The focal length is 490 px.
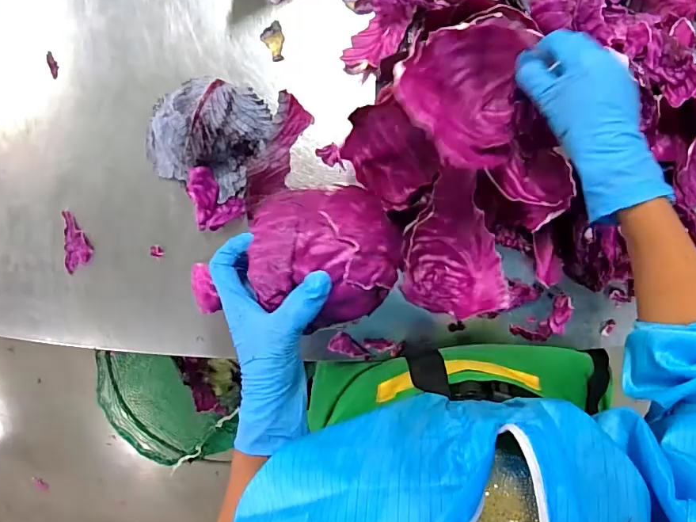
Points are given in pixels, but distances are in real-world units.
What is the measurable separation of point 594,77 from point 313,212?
0.22 meters

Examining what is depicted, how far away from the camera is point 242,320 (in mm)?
363

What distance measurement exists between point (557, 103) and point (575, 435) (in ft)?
0.71

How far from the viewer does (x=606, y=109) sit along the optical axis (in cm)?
27.9

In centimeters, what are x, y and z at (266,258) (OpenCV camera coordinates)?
(-6.0, -0.1, 35.6)

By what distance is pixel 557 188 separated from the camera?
1.300 ft

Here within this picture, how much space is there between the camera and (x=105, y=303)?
1.696 feet

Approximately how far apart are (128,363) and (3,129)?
42.0 cm

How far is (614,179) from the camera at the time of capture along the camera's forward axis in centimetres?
28.6

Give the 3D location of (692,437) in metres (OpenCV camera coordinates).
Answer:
(0.214, 0.117, 0.236)

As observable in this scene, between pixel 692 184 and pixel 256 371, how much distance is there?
0.45 m

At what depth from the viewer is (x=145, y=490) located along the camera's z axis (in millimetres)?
1488

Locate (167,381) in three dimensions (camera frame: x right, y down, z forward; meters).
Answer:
(-0.328, 0.220, 0.825)

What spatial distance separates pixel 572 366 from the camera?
0.43 metres

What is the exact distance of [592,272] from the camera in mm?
429

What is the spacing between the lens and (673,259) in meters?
0.28
